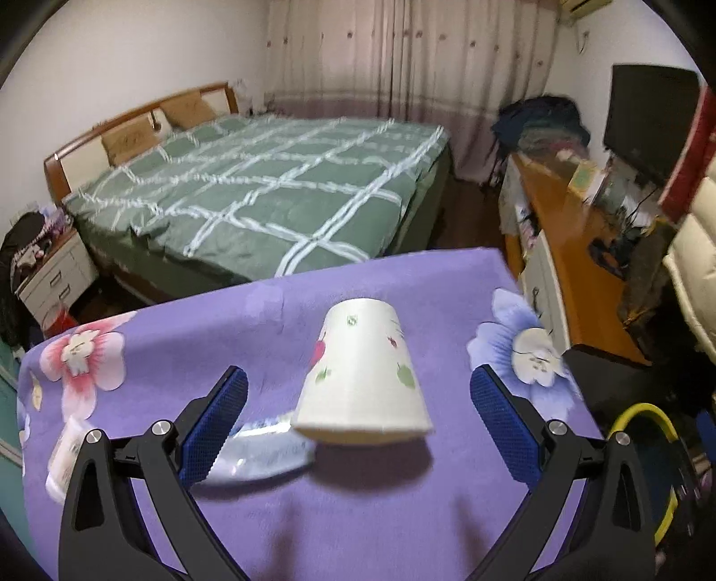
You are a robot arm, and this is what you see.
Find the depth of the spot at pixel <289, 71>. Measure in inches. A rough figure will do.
87

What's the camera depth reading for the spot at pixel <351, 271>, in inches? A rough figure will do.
10

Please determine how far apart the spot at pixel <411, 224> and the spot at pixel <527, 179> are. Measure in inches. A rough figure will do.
33

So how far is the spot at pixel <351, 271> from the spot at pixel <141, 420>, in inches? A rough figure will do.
9

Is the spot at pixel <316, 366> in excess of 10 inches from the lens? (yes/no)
no

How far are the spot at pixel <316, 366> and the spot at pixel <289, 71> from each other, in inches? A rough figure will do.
129

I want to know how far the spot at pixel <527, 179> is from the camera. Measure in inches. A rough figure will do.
43

